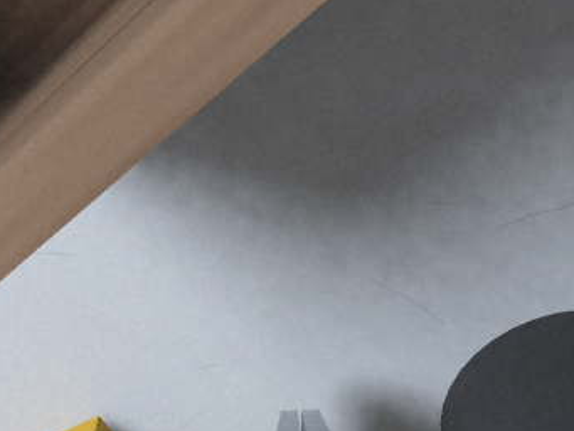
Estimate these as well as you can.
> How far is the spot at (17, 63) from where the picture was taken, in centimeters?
13.3cm or so.
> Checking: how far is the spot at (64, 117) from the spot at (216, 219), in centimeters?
roughly 9.9cm
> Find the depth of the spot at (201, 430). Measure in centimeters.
17.4cm from the camera.
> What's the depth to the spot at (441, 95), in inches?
Approximately 5.6in.
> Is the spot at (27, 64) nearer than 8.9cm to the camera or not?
No.
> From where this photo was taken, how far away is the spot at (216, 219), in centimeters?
I'd say 15.1cm.
